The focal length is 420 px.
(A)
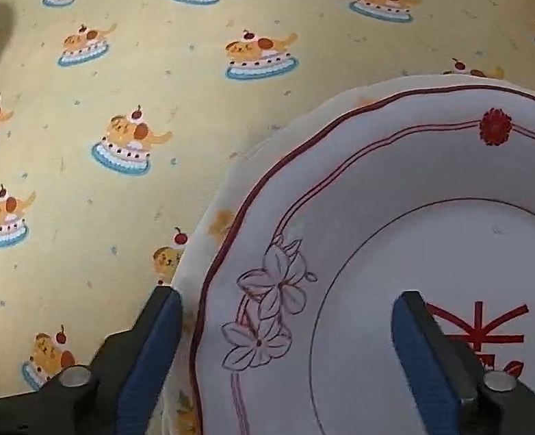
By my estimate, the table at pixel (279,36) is 21 cm from the camera.
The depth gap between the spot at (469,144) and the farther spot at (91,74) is 9 cm.
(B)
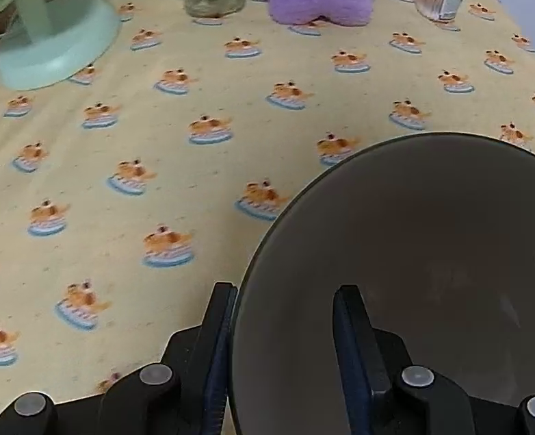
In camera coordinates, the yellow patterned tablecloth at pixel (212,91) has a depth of 39 cm.
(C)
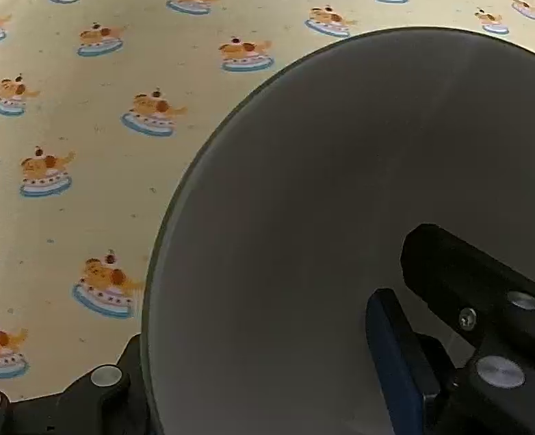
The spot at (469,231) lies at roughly 11 cm from the camera.
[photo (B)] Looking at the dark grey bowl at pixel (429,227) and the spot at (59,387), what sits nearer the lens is the dark grey bowl at pixel (429,227).
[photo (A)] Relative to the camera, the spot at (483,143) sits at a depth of 13 cm.
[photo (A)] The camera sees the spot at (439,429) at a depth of 7 cm.
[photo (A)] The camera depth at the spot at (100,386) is 8 cm.
